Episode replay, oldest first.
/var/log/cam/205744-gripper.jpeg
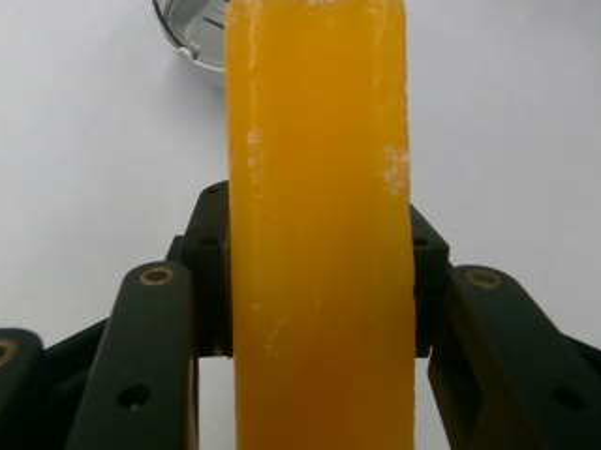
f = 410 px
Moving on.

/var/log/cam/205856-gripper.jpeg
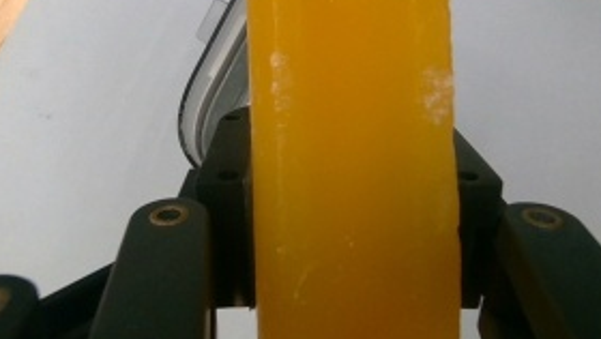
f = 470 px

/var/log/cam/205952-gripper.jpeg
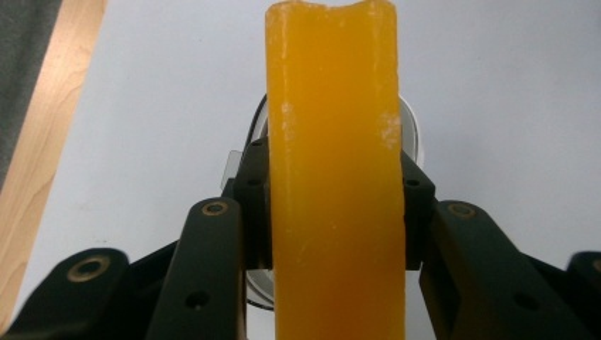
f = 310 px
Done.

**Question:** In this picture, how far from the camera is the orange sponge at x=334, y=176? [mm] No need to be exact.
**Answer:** 77 millimetres.

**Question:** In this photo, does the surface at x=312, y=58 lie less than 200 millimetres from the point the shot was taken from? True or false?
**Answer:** True.

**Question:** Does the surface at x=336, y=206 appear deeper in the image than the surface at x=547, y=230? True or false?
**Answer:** False.

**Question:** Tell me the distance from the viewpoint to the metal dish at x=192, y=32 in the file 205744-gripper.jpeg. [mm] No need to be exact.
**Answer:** 219 millimetres.

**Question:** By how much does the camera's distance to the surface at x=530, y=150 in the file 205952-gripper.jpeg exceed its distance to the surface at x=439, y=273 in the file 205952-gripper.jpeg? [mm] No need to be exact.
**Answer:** 117 millimetres.

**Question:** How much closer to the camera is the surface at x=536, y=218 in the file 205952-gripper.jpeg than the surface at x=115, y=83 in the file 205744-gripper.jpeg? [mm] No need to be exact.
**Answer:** 59 millimetres.

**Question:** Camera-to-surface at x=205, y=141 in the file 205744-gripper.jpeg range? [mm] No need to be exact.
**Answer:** 240 millimetres.

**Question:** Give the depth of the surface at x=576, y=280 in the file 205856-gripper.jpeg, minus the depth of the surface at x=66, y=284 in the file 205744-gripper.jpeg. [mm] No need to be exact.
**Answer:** -159 millimetres.

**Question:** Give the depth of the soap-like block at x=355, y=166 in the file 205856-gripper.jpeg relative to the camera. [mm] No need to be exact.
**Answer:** 77 millimetres.

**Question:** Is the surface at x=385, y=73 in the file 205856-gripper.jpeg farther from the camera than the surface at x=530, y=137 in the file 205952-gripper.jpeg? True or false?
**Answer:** False.

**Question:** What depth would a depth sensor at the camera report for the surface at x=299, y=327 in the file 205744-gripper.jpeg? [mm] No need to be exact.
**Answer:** 75 millimetres.

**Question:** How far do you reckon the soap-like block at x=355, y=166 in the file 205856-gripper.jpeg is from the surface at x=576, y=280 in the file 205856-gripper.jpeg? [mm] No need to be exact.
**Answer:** 35 millimetres.

